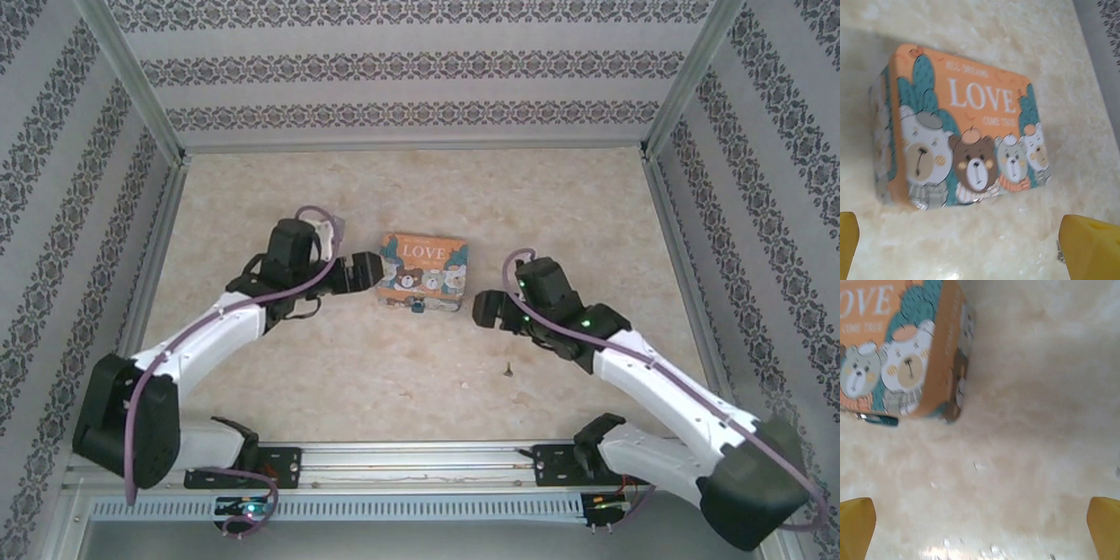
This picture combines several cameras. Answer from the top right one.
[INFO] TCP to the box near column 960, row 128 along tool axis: 4in.
